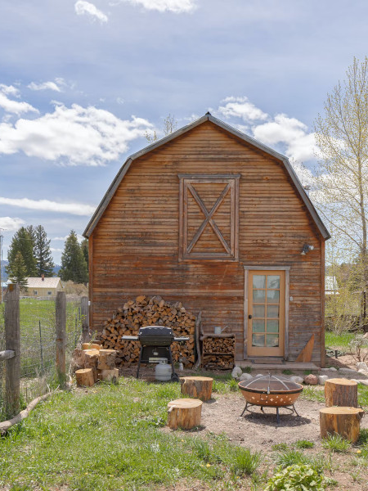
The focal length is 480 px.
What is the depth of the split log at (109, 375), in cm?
895.3
